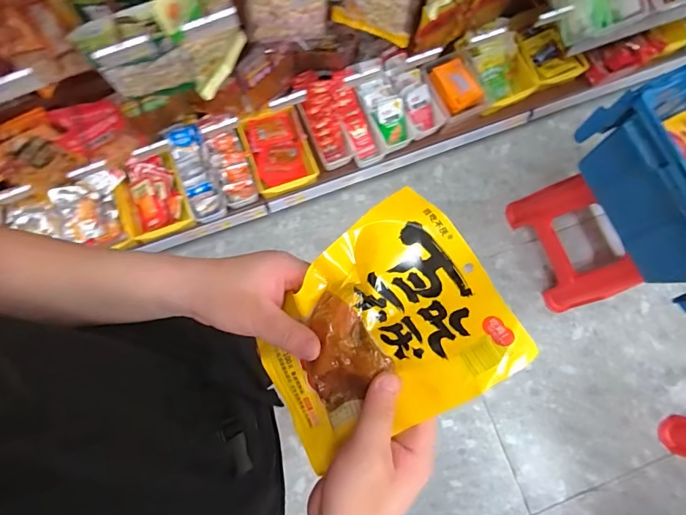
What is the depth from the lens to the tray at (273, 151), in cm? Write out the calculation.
Edges: (263, 109), (293, 190)
True span across the line of sight ≈ 25.1 cm
Apparent span = √((293 − 263)² + (190 − 109)²) = 86 px
Focal length ≈ 430 px
Distance from the camera = focal length × true span / apparent span = 430 × 25.1 / 86 = 125.5 cm
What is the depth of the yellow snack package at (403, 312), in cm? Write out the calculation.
Edges: (280, 399), (481, 264)
True span across the line of sight ≈ 19.0 cm
Apparent span = √((481 − 280)² + (399 − 264)²) = 242 px
Distance from the camera = focal length × true span / apparent span = 430 × 19.0 / 242 = 33.8 cm
